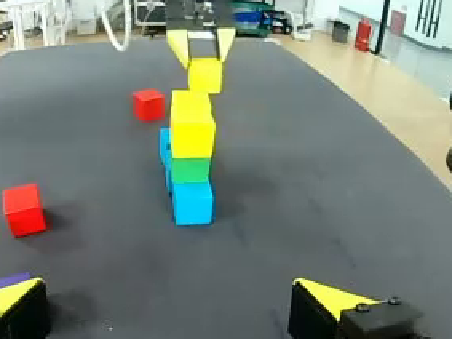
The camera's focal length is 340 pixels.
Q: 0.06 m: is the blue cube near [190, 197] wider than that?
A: no
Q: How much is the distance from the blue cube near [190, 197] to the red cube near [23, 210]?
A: roughly 0.135 m
